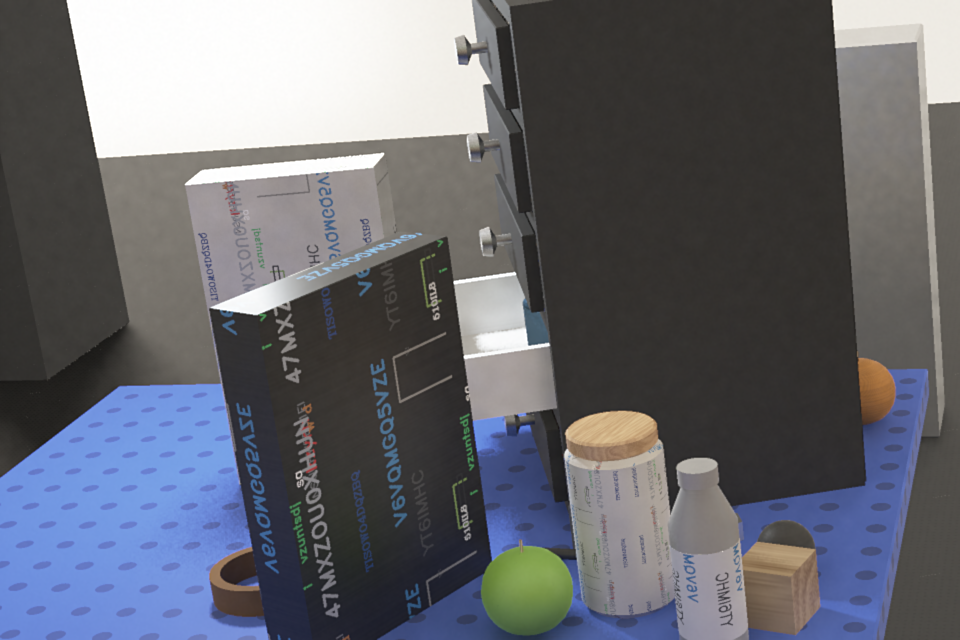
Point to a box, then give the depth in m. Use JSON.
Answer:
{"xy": [355, 439], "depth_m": 1.444}

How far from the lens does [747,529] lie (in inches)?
62.86

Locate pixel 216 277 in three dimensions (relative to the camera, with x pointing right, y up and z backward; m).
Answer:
(-0.253, 0.041, -1.781)

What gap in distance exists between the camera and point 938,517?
3001mm

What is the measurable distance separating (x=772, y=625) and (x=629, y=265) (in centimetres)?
33.6

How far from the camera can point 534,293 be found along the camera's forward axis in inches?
63.01

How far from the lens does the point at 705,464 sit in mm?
1364

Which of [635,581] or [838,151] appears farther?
[838,151]

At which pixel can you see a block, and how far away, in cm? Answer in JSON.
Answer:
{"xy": [780, 587], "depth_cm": 139.9}

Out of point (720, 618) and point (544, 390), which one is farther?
point (544, 390)

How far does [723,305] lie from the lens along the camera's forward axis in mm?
1592

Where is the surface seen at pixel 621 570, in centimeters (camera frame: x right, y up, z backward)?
(11.1, -19.6, -144.9)

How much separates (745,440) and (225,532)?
0.493 metres

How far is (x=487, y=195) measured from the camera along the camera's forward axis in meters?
5.508

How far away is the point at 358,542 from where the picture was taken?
145.9 cm

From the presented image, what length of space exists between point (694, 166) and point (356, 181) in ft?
1.125

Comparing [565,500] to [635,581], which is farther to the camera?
[565,500]

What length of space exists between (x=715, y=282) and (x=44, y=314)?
298.2 cm

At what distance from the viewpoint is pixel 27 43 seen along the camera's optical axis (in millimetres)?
4276
